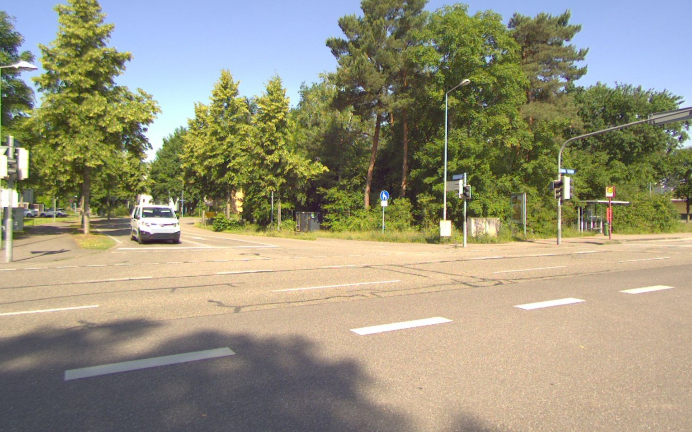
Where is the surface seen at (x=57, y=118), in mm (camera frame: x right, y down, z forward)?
(-15163, -4889, 22312)

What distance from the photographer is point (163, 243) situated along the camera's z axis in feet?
60.8

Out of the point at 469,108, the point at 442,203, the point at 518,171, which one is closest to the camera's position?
the point at 442,203

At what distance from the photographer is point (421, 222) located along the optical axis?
96.5 feet

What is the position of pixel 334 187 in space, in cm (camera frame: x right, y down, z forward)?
(-100, -239, 3779)

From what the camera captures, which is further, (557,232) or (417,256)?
(557,232)

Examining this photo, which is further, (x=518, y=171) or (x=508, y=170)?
(x=508, y=170)

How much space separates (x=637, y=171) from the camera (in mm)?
45818

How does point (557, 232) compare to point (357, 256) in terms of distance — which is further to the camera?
point (557, 232)

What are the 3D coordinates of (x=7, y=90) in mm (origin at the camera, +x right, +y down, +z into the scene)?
(-18307, -6478, 22745)

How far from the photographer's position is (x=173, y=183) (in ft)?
250

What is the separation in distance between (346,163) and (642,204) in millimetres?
24153

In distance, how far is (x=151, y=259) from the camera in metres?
12.9

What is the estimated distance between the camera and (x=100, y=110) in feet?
71.7

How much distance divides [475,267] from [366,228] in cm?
1744

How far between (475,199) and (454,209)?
5.07 feet

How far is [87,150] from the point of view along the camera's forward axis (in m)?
21.5

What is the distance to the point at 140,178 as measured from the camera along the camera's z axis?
70142 millimetres

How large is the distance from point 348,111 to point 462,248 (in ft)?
87.9

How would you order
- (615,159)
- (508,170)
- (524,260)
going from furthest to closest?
(615,159), (508,170), (524,260)

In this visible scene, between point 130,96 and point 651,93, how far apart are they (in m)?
51.4

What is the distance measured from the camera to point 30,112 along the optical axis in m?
21.8

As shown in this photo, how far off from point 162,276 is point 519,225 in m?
25.7
